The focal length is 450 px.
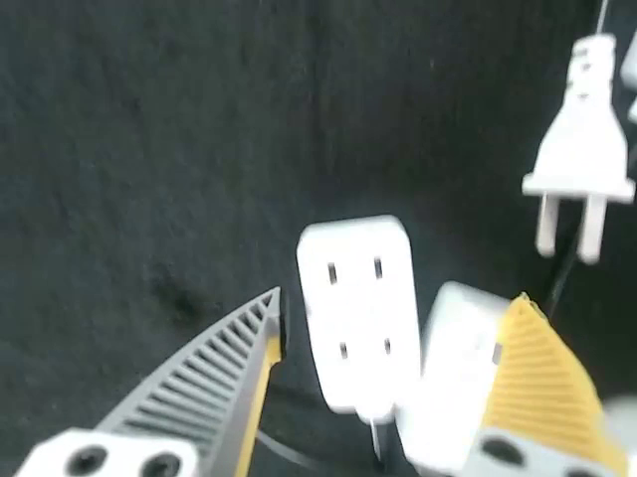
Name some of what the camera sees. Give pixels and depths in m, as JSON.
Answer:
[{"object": "loose plug", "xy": [583, 168], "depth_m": 0.104}]

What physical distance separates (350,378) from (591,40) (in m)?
0.100

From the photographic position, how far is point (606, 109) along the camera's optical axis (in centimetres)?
10.2

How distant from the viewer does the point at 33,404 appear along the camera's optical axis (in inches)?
6.06

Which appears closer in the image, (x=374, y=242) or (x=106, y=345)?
(x=374, y=242)

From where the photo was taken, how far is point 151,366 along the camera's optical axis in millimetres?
146

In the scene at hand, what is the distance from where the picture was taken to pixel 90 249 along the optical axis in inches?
5.32

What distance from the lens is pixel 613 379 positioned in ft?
0.450

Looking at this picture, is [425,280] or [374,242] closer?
[374,242]

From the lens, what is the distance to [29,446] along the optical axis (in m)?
0.160

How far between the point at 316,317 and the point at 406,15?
78 millimetres

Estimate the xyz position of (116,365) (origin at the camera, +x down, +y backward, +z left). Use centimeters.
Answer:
(4.3, -14.7, 6.2)

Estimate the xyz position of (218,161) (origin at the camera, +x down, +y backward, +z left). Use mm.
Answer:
(-20, -125, 25)

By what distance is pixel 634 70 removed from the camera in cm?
10.6

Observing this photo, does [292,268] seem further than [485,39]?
Yes

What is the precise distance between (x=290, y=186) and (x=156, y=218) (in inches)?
1.57

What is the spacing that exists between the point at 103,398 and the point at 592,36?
6.95 inches

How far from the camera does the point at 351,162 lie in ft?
0.401
